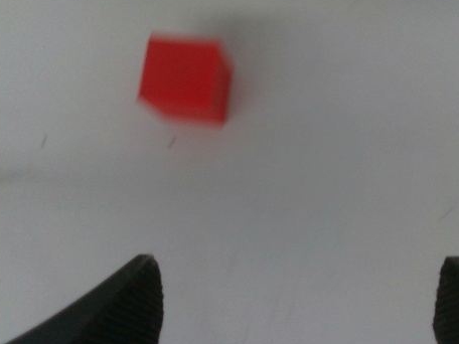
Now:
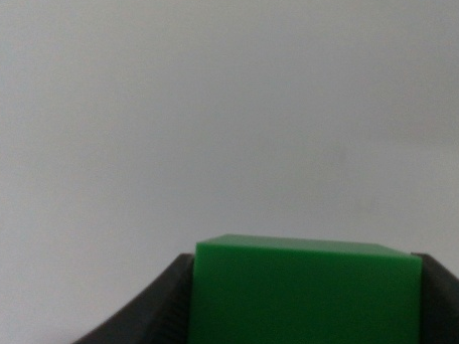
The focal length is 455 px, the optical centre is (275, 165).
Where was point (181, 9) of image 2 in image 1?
out of view
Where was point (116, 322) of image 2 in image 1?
on the gripper
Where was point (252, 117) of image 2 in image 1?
out of view
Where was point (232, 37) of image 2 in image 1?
out of view
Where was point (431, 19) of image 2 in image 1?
out of view
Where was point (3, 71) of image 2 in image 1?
out of view
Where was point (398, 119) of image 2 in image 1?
out of view
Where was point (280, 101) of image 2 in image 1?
out of view
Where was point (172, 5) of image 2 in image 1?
out of view
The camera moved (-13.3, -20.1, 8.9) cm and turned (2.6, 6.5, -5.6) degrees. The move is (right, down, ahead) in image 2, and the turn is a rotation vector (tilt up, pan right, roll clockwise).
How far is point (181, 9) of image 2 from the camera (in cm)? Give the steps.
Match in image 1: out of view, so can't triangulate
Depth by eye ≈ 30.1 cm
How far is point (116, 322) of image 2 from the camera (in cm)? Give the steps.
Match in image 1: it moves with the camera, so can't triangulate
Depth by eye ≈ 8.1 cm
